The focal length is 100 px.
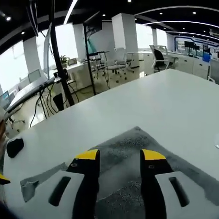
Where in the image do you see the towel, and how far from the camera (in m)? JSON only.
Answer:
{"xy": [124, 147], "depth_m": 0.191}

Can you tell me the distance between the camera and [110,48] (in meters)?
3.965

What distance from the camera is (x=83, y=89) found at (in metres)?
2.722

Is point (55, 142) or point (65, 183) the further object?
point (55, 142)

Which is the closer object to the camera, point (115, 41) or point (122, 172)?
point (122, 172)

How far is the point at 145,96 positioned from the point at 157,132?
17.9cm

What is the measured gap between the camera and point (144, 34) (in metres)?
3.947

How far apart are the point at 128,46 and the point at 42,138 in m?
4.166

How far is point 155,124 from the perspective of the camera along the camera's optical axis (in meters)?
0.227

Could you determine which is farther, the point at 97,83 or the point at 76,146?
the point at 97,83

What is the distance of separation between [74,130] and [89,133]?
4.9cm

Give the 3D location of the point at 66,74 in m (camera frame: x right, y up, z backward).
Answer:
(-0.254, 0.197, -0.503)

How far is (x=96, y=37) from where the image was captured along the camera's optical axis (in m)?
3.477

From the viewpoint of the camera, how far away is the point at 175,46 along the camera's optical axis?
15.533 feet

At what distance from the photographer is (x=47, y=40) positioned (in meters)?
0.265

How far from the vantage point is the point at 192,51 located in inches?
116.64

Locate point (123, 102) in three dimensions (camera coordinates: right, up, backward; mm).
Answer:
(48, 24, -337)

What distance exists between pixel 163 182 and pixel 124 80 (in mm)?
2776
